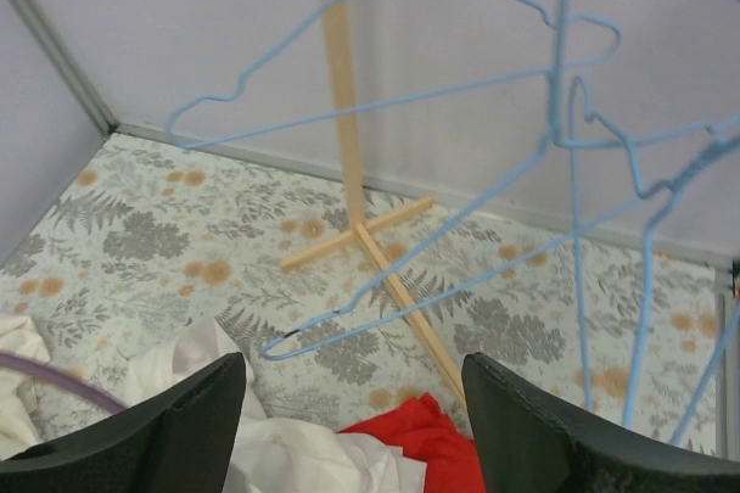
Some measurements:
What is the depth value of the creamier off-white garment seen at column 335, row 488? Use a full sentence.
From the viewpoint of this photo, the creamier off-white garment seen at column 335, row 488 is 50.1 cm away.
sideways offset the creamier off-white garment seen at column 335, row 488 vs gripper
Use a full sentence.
The lateral shift required before the jaws line up with the creamier off-white garment seen at column 335, row 488 is 2.0 cm to the left.
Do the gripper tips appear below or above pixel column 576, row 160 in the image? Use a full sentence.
In the image, the gripper tips are below pixel column 576, row 160.
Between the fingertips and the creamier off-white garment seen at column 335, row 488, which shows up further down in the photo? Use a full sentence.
The creamier off-white garment seen at column 335, row 488 is further down in the photo.
